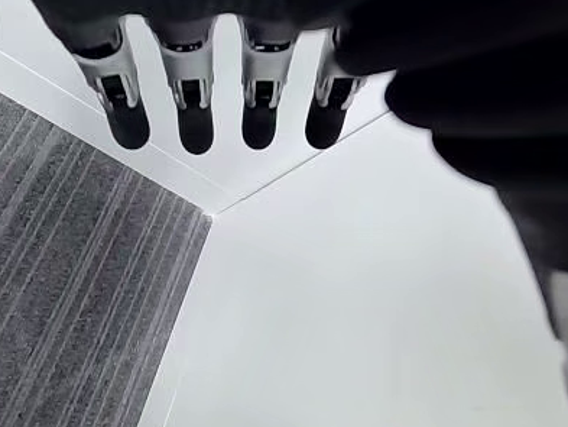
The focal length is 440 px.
what is distance of the white panel at (379,335) to the camera
A: 25 in B: 13 in C: 48 in D: 95 in
B
Can you measure the white panel at (379,335) to the point at (28,39)?
A: 28 in B: 19 in
B
i need the depth for the point at (327,259)
A: 8 in B: 2 in C: 17 in D: 4 in
C
The point at (59,73) and the point at (87,3): distance?
A: 21 in B: 32 in
A
I'd like to know the distance between the point at (327,259) and the point at (191,227).
A: 14 in B: 29 in C: 61 in
A
Which object lies further away from the lens, the point at (59,73) or the point at (171,194)?
A: the point at (59,73) B: the point at (171,194)
B
So how far away from us is the point at (191,227) in this picture?
A: 28 in B: 14 in
A
I need to know: is the point at (28,39) nearer the camera than the point at (234,245) is?
A: Yes B: No
A
